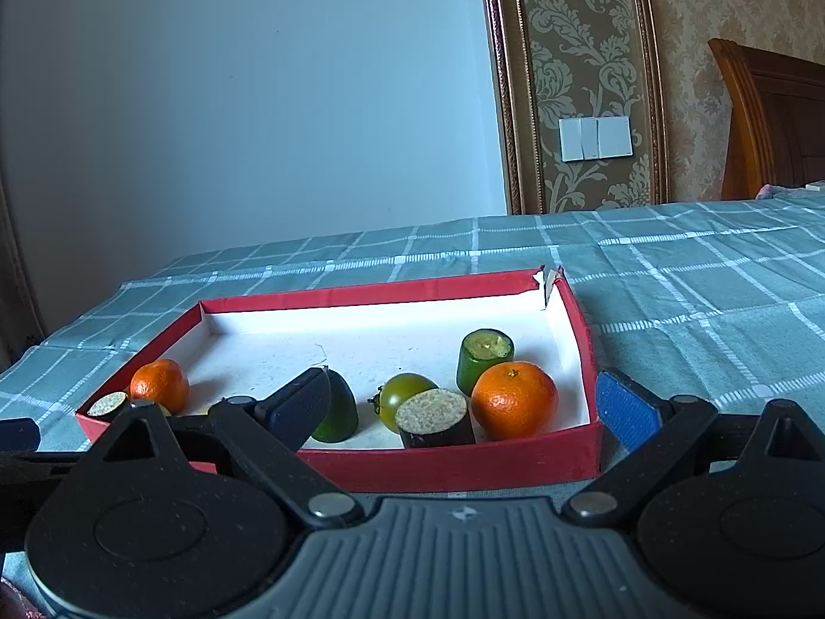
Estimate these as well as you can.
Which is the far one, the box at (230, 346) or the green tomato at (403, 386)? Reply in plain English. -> In this photo, of the box at (230, 346) and the green tomato at (403, 386), the more distant one is the box.
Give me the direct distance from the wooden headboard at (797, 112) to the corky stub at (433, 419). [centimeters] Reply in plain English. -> A straight line from the wooden headboard at (797, 112) to the corky stub at (433, 419) would be 135.4 centimeters long.
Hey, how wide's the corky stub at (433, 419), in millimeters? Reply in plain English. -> Side to side, the width of the corky stub at (433, 419) is about 33 millimeters.
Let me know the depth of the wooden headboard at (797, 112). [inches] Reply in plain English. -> Seen from the camera, the wooden headboard at (797, 112) lies at a depth of 38.0 inches.
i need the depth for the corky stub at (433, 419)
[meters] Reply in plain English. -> The corky stub at (433, 419) appears at a camera distance of 0.191 meters.
